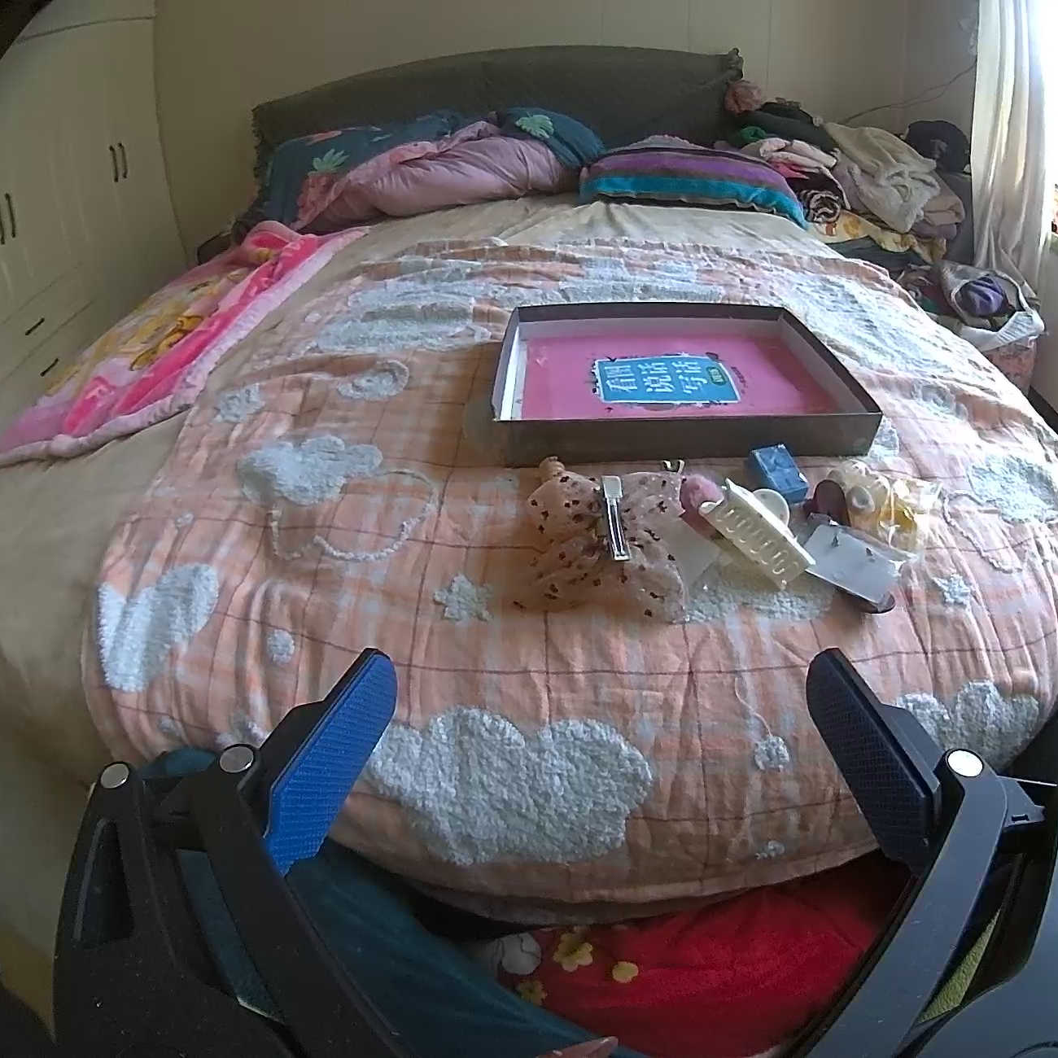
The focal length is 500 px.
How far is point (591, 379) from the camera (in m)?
0.441
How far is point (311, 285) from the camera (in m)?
0.752
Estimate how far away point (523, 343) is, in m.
0.494
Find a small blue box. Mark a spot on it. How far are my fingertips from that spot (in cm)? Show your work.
Where the fingertips would meet: pixel (596, 649), depth ≈ 13.1 cm
Small blue box: pixel (771, 468), depth ≈ 32.7 cm
Ahead = object depth − fingertip depth = 32.7 − 13.1 = 19.6 cm
Right of the fingertips ≈ 12.0 cm
Down from the fingertips ≈ -6.9 cm
Straight-line distance = √(ahead² + right² + down²) = √(19.6² + 12.0² + (-6.9)²) = 24.0 cm
